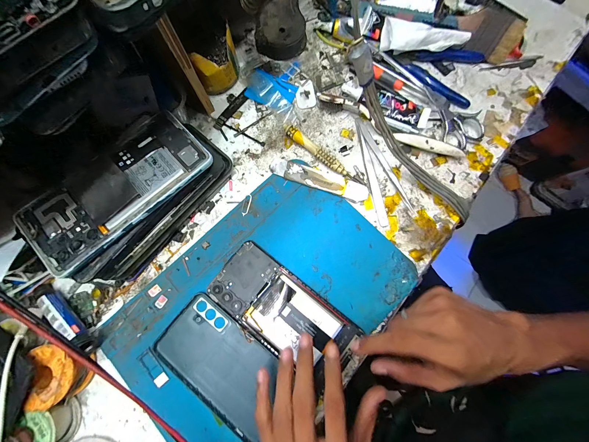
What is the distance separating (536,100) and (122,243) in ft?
1.62

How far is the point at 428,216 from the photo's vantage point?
0.28 metres

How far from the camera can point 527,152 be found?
1071 mm

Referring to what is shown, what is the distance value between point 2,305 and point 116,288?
0.350 feet

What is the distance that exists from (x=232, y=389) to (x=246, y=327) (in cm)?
6.1

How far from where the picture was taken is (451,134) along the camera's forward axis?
0.30 meters

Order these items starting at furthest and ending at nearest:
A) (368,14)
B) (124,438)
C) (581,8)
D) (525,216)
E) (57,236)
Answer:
(525,216) → (581,8) → (368,14) → (124,438) → (57,236)

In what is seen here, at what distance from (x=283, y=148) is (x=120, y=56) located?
6.95 inches

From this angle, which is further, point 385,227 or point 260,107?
point 260,107

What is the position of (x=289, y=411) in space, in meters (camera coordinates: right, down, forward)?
(-0.004, 0.147, 0.193)

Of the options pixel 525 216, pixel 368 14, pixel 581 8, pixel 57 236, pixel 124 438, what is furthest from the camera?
pixel 525 216

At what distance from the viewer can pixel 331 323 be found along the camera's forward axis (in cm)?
25.4

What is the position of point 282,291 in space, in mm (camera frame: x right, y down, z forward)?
(-12, 74, 261)

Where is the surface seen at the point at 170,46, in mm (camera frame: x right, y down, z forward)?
(-109, -153, 217)

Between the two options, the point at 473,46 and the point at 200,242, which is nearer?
the point at 200,242

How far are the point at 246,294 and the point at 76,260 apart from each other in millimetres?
146

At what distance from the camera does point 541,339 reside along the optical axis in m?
0.23

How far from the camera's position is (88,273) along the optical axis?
210mm

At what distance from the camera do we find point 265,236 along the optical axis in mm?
281

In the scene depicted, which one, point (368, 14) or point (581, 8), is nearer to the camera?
point (368, 14)

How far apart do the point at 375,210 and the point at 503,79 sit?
0.25m

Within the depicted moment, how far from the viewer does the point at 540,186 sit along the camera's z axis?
1.13 meters

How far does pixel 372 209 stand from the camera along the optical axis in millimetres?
286
